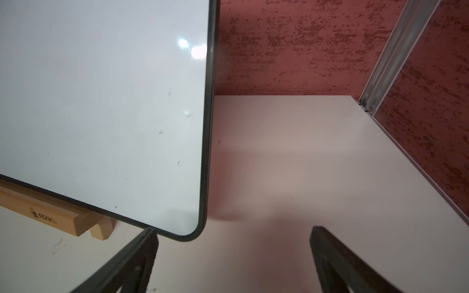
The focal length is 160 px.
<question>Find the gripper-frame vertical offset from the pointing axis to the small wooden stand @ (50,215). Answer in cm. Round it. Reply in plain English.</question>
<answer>The up/down move of the end effector in its own frame that lines it up with the small wooden stand @ (50,215) is 4 centimetres down.</answer>
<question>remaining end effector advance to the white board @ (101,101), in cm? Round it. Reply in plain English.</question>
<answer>For the fingertips to be even with the white board @ (101,101), the arm must advance 7 centimetres.</answer>
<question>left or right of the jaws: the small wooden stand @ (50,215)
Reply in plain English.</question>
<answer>From the hand's current position, the small wooden stand @ (50,215) is to the left.</answer>
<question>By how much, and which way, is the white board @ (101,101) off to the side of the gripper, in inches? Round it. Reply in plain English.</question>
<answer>To line the gripper up with the white board @ (101,101), it needs to move 4 inches to the left.</answer>
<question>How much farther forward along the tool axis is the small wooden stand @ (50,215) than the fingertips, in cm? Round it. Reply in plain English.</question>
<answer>In the pointing direction, the distance still to close between the jaws and the small wooden stand @ (50,215) is 5 centimetres.</answer>
